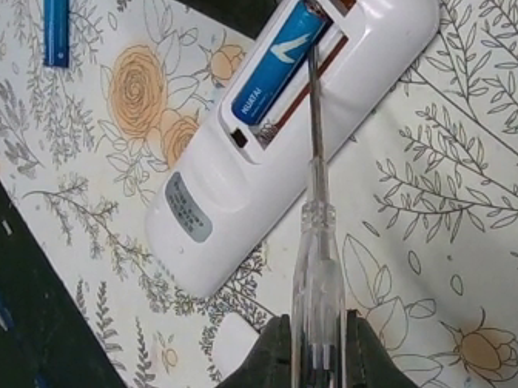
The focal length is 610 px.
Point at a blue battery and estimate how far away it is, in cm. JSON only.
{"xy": [306, 22], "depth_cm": 17.8}
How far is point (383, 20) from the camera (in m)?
0.17
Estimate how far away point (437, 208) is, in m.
0.18
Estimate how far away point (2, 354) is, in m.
0.36
